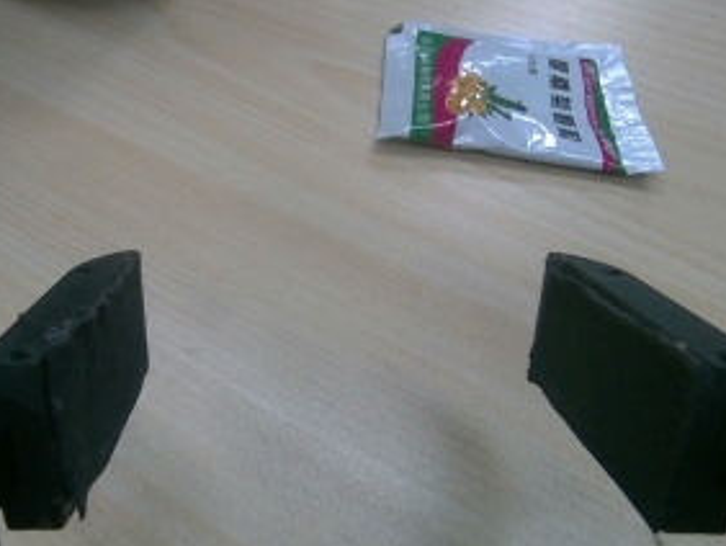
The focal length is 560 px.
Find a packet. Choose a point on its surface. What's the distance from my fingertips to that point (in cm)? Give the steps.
Where the fingertips would meet: pixel (331, 277), depth ~ 11.2 cm
Packet: pixel (529, 99), depth ~ 17.9 cm
Ahead = object depth - fingertip depth = 17.9 - 11.2 = 6.7 cm
Right of the fingertips ~ 6.9 cm
Down from the fingertips ~ -5.3 cm
Total distance = sqrt(ahead**2 + right**2 + down**2) = sqrt(6.7**2 + 6.9**2 + (-5.3)**2) = 11.0 cm
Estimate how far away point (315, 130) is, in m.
0.177
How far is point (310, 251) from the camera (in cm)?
14.9
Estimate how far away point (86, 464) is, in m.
0.071
